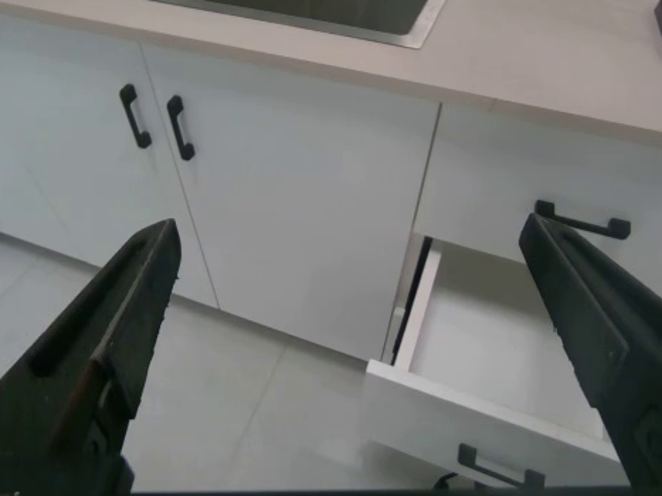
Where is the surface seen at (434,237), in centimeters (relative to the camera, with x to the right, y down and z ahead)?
(13.7, -1.4, 62.7)

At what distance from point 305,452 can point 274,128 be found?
0.672m

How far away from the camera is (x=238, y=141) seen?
0.627 m

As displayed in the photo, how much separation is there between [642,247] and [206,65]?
21.49 inches

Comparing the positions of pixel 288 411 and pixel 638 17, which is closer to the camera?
pixel 638 17

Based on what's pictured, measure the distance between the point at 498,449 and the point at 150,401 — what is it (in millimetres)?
744

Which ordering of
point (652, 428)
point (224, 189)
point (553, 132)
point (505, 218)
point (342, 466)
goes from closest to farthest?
point (652, 428), point (553, 132), point (505, 218), point (224, 189), point (342, 466)

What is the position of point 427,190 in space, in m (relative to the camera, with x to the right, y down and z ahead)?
(0.117, -0.070, 0.572)

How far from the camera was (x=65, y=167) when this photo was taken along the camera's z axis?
0.832 meters

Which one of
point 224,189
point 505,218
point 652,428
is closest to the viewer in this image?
point 652,428

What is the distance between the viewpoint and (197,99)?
0.600m

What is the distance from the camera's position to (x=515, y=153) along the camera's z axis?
1.616 ft

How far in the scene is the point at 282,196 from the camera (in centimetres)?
67.6

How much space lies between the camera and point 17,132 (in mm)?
807

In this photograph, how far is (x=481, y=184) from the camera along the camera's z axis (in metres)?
0.539

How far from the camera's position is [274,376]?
1032mm

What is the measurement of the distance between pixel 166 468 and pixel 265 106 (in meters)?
0.751

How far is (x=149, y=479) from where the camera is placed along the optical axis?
0.898m

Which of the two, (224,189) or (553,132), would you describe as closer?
(553,132)

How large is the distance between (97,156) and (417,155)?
0.551 m

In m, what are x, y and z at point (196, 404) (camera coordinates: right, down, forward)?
(-0.294, 0.340, 0.990)

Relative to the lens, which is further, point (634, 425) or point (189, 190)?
point (189, 190)

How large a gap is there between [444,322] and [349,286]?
6.55 inches
